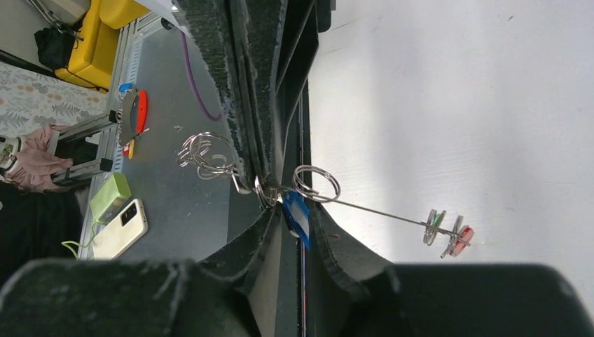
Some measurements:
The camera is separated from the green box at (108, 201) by 63.7cm.
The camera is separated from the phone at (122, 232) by 61.3cm.
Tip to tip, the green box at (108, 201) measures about 11.2cm.
